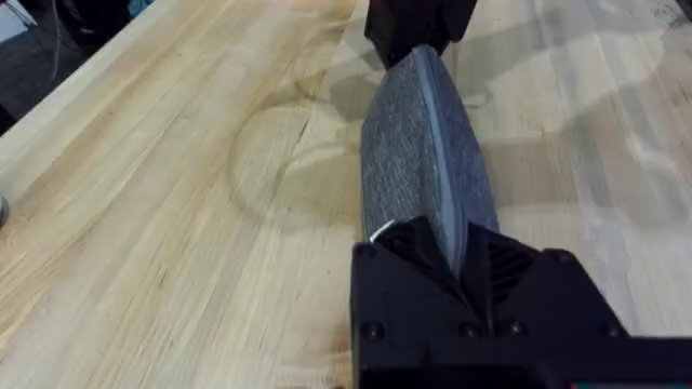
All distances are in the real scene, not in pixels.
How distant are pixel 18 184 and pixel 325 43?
13.50 inches

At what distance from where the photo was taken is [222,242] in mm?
293

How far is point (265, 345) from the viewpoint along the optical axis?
24.0 cm

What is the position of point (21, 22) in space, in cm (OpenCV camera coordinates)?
(-193.9, -106.3, 237.3)

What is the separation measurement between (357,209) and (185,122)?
210 millimetres

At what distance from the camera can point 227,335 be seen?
24.6cm

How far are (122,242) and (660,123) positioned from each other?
1.472 feet

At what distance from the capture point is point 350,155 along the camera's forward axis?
1.119ft

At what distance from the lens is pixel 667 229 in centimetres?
26.6

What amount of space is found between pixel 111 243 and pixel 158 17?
40.5cm

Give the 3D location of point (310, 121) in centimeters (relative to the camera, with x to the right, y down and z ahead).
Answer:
(-3.1, -7.4, 37.6)

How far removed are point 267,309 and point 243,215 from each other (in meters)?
0.085

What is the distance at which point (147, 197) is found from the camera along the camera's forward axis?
332 mm

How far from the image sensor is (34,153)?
38.4 centimetres

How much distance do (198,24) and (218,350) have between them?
46.0 centimetres

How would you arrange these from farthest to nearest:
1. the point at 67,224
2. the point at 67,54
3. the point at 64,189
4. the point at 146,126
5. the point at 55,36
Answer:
1. the point at 55,36
2. the point at 67,54
3. the point at 146,126
4. the point at 64,189
5. the point at 67,224

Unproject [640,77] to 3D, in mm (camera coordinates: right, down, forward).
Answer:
(284, -116, 375)

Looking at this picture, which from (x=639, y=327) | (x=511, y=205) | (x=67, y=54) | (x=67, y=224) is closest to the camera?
(x=639, y=327)

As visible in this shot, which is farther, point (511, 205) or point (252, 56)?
point (252, 56)

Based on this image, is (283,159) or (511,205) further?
(283,159)

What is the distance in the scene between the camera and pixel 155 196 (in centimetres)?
33.1

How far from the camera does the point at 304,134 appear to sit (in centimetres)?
36.5
